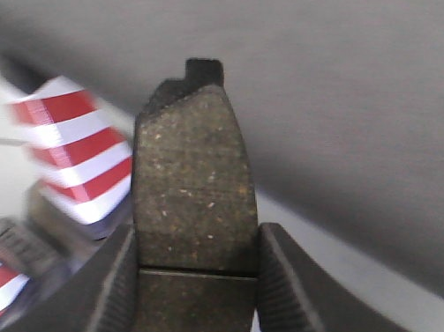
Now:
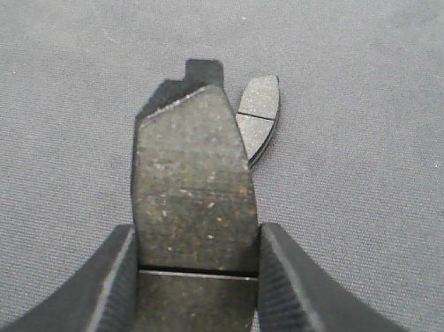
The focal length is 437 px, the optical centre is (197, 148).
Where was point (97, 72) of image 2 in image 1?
out of view
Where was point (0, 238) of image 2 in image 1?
[339, 102]
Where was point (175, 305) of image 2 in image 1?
moved
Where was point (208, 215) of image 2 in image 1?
moved
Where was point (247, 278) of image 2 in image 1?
moved
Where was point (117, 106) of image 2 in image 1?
out of view
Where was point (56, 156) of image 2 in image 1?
[393, 50]
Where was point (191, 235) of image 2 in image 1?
moved
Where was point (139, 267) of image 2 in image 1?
on the gripper
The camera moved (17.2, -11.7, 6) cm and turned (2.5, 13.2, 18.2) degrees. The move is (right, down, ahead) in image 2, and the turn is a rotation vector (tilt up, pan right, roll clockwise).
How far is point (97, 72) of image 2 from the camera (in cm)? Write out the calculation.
Match in image 1: out of view, so can't triangulate
Depth ≈ 43.0 cm
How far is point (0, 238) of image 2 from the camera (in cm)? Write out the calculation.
Match in image 1: (339, 102)
Lens distortion: small
Without the rotation = (339, 102) rotated by (-2.5, -13.2, -18.2) degrees = (218, 98)
Parallax in x = 218 - 0 = 218 px
Pixels from centre = 218 - 197 = 21 px
Depth = (focal length · move right - pixels from centre · move ahead) / parallax = (437 · 17.2 - 21 · 6) / 218 = (7516.4 - 126) / 218 = 7390.4 / 218 = 33.9 cm
